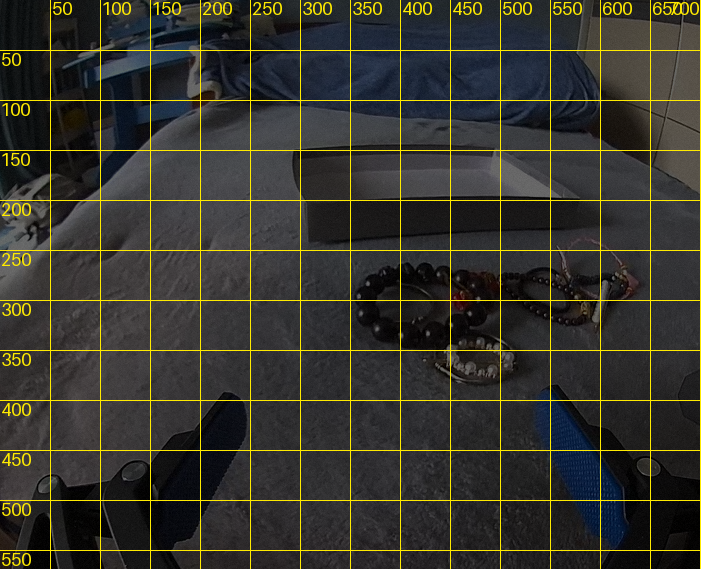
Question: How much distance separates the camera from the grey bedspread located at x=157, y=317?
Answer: 21.8 centimetres

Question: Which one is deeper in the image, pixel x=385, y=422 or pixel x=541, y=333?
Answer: Pixel x=541, y=333

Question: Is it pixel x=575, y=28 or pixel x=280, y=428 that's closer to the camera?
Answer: Pixel x=280, y=428

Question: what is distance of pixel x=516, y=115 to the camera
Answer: 94.3 centimetres

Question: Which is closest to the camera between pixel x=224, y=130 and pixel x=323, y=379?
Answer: Pixel x=323, y=379

